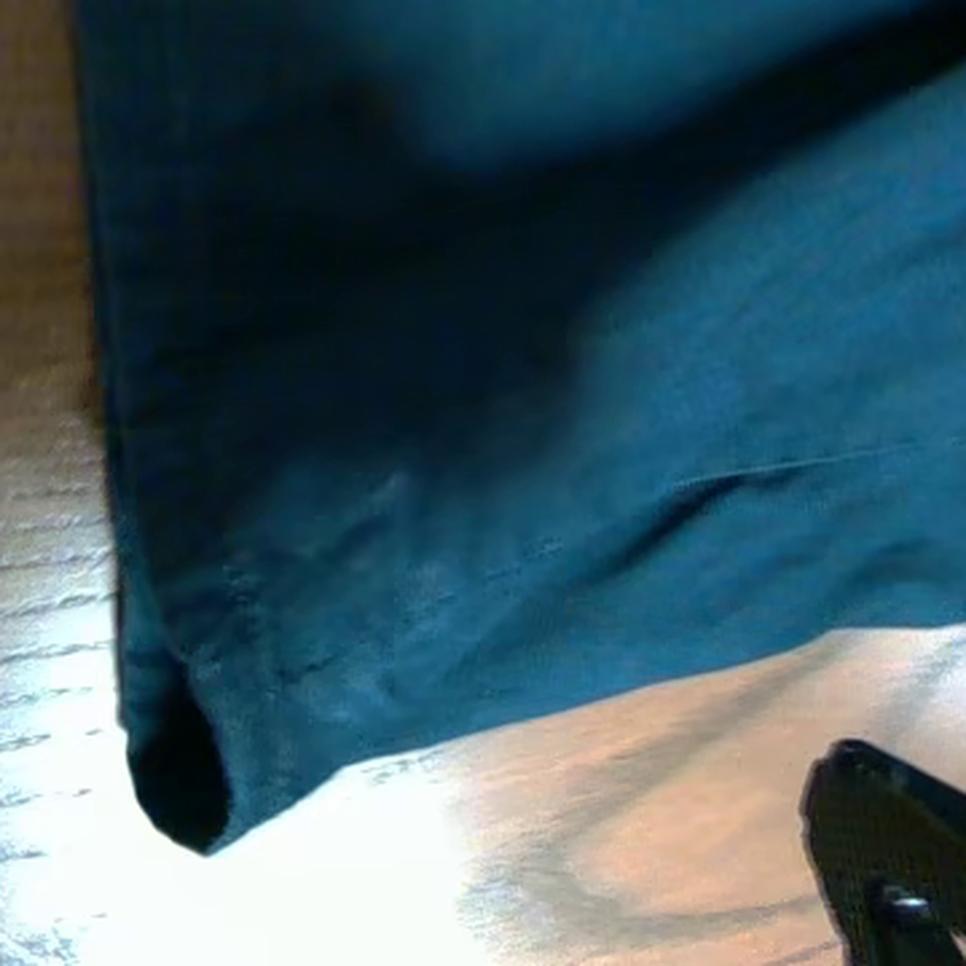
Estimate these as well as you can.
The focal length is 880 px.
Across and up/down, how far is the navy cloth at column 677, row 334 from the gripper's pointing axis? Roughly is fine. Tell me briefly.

Go 49 mm right and 29 mm up.

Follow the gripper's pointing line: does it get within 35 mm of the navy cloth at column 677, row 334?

No

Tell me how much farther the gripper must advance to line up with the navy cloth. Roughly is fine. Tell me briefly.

Roughly 78 mm.

